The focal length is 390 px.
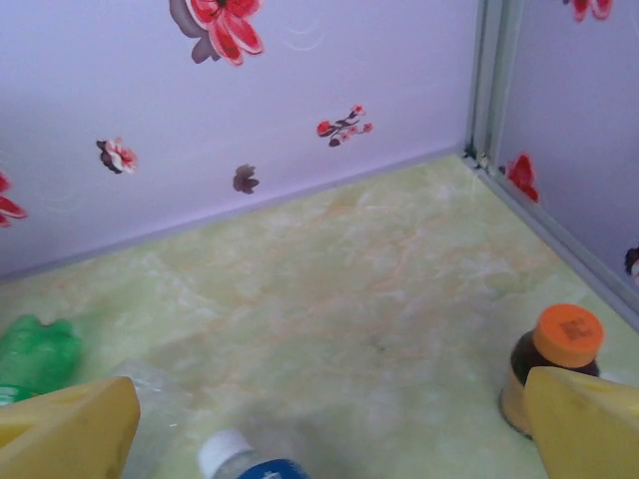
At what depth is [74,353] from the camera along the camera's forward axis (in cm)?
33.4

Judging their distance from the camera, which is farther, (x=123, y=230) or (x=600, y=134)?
(x=123, y=230)

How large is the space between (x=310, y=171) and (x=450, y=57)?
0.214 m

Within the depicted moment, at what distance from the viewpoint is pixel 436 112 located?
49.3cm

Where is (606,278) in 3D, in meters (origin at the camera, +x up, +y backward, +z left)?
(-0.034, -0.340, -0.251)

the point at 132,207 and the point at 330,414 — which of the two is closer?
the point at 330,414

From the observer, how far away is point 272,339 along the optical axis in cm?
33.7

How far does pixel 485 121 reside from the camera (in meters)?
0.491

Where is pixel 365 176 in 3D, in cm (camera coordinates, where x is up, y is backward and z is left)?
(8.1, -49.2, -5.5)

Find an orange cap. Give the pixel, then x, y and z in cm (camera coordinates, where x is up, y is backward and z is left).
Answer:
(569, 334), at (-4.7, -19.1, -12.2)

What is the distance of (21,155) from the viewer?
411 mm

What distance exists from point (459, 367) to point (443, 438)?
5.4 cm

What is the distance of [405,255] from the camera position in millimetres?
382

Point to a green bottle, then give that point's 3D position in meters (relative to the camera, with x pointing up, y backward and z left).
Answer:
[35, 353], at (-0.091, -0.307, 0.229)

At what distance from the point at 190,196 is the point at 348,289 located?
249 mm

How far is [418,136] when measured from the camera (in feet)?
1.671

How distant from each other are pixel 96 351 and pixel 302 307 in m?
0.197

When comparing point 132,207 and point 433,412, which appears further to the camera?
point 132,207

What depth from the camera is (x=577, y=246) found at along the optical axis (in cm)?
38.3
